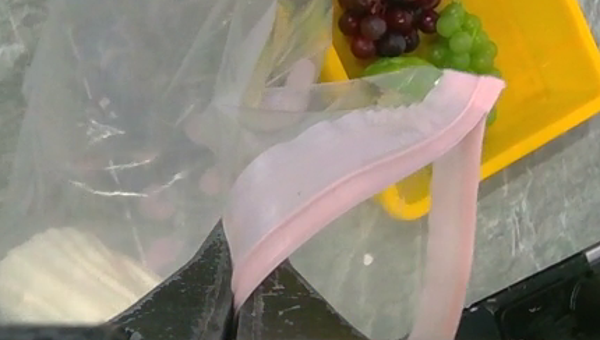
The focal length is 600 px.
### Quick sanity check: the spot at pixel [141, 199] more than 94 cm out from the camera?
no

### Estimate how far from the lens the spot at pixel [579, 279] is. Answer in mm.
around 568 mm

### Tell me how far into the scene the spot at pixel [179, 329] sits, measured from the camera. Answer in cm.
around 7.9 cm

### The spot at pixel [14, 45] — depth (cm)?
around 41.7 cm

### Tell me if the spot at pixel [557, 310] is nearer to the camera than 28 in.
yes

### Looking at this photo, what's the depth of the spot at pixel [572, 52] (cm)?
around 53.6 cm

